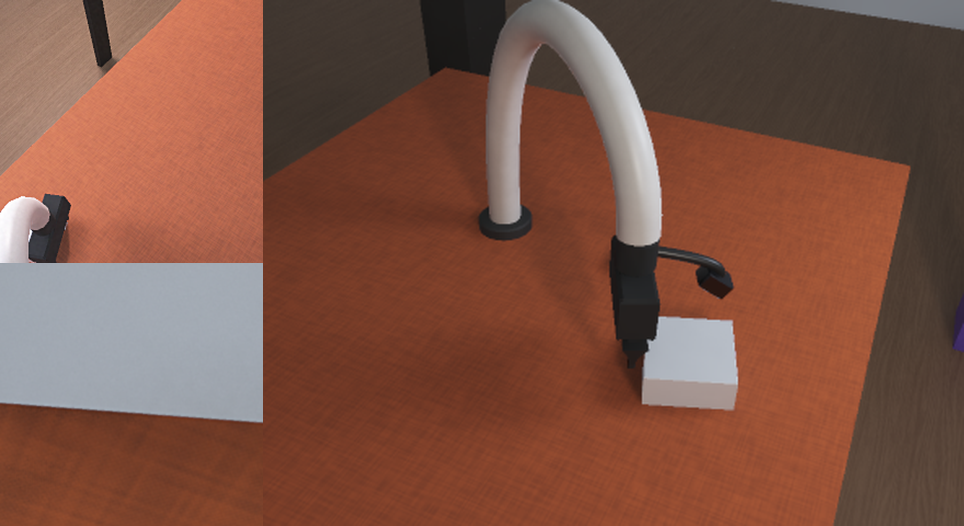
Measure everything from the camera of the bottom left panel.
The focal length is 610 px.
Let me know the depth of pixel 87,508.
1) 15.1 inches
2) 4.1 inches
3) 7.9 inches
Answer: 3
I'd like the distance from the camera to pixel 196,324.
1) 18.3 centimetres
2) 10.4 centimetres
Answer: 2
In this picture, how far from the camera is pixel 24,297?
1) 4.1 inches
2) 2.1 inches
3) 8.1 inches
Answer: 1
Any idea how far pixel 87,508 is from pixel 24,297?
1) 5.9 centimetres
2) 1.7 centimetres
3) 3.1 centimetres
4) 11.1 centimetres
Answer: 4
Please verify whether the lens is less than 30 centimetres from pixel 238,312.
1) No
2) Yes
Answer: 2
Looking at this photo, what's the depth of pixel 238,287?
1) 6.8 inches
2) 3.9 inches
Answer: 2
